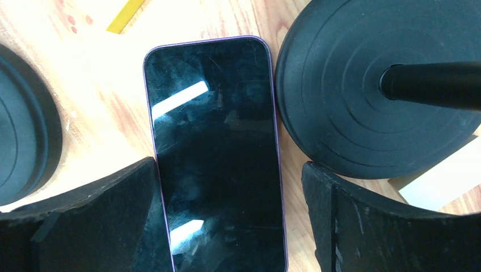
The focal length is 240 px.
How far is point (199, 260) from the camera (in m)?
0.155
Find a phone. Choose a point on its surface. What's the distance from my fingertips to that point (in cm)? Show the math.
Where the fingertips would meet: at (228, 164), depth ≈ 14.9 cm
Phone: at (209, 76), depth ≈ 13.4 cm
Ahead = object depth - fingertip depth = 13.4 - 14.9 = -1.5 cm
Right of the fingertips ≈ -1.0 cm
Down from the fingertips ≈ -5.0 cm
Total distance = √(ahead² + right² + down²) = √((-1.5)² + (-1.0)² + (-5.0)²) = 5.3 cm
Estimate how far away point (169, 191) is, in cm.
14.9
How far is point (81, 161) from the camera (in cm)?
16.1
